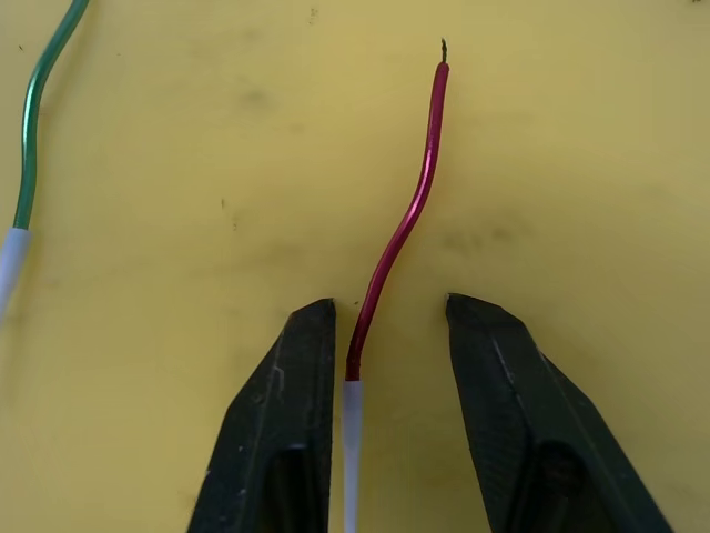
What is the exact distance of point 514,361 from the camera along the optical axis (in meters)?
0.07

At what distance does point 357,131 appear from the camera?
10.6 cm

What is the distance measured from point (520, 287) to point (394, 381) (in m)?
0.04

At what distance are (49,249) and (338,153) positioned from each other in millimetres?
77

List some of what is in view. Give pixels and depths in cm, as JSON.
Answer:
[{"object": "red candle", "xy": [399, 237], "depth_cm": 10.1}]

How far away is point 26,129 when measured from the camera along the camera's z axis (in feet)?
0.36

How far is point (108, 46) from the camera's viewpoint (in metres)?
0.11

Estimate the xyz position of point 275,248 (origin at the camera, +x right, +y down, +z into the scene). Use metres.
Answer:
(-0.019, -0.005, 0.105)

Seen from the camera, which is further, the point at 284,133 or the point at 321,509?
the point at 284,133

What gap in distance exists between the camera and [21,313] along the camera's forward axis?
0.11m

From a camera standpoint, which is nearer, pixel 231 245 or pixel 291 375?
pixel 291 375

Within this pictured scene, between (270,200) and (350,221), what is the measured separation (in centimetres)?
2.0

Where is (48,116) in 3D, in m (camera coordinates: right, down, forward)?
(-0.081, -0.040, 0.113)

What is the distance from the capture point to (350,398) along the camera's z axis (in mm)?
98

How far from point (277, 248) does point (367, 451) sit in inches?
1.97

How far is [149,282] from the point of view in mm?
107

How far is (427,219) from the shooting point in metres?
0.10
